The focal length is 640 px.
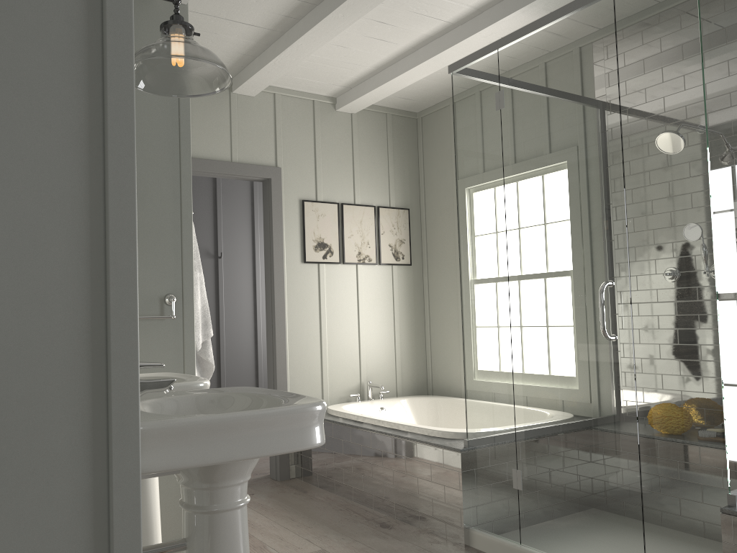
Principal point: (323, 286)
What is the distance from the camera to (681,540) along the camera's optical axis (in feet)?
7.22

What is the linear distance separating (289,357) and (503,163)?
2.20 m

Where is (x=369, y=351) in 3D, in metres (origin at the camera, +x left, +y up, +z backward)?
(-0.35, -0.49, -4.86)

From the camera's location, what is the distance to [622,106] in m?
2.39

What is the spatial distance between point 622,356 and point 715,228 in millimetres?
560

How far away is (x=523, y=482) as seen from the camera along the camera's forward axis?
2.79m

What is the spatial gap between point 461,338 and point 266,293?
1.51m

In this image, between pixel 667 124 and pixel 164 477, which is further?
pixel 164 477

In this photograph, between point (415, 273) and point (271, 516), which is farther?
point (415, 273)

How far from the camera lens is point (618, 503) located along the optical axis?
7.89 ft

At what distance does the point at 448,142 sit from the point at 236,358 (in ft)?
8.52

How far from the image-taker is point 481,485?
3007 mm

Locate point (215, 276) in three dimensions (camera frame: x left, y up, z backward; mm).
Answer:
(962, 92, -5645)

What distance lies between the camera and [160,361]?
9.81 ft

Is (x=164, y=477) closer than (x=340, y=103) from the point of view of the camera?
Yes

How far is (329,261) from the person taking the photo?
4.71m

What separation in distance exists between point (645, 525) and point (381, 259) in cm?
294

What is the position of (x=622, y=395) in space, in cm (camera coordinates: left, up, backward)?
(-112, -41, -239)

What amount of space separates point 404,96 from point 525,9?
1.59 metres

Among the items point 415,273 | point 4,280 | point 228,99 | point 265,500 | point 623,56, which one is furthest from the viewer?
point 415,273

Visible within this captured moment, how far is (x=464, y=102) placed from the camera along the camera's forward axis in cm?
311

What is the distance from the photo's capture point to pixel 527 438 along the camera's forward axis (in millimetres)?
2775

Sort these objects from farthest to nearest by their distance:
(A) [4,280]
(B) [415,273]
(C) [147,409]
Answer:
(B) [415,273], (C) [147,409], (A) [4,280]
